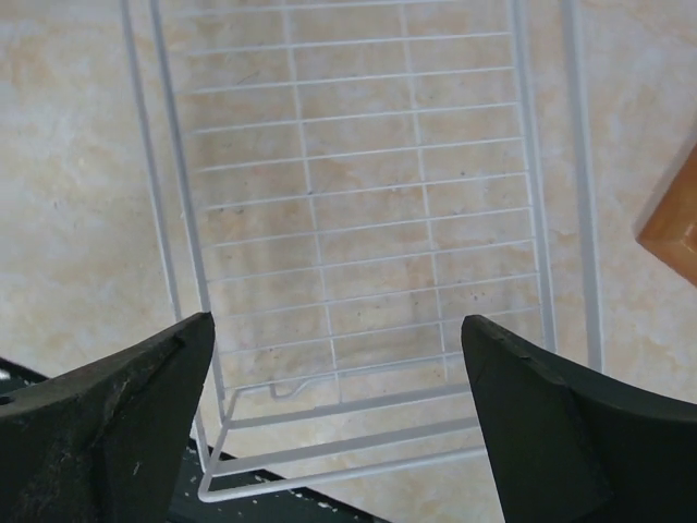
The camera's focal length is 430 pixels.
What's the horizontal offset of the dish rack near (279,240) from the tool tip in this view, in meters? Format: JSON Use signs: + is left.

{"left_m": 0.053}

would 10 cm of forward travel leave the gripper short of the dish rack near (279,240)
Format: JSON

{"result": true}

